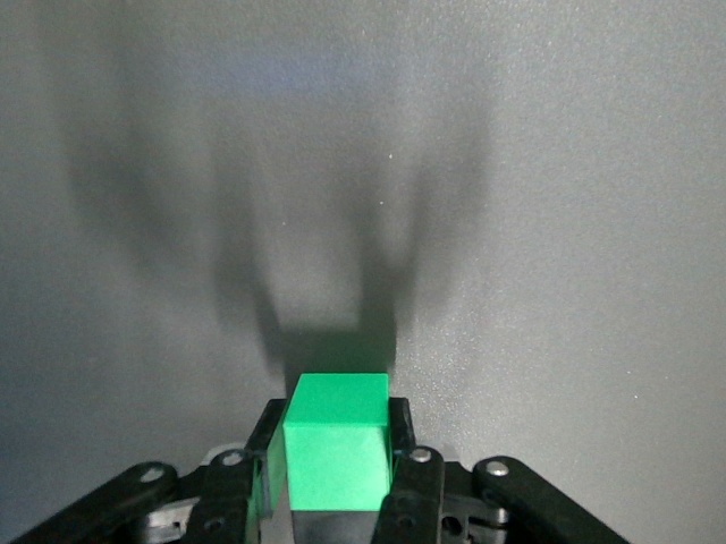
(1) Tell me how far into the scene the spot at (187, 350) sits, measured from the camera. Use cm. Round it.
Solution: 17 cm
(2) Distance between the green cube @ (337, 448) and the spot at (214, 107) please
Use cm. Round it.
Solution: 12 cm
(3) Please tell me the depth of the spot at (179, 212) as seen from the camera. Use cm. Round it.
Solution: 15 cm
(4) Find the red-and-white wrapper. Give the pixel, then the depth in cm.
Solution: I'd need a view that shows the red-and-white wrapper, and this one doesn't.
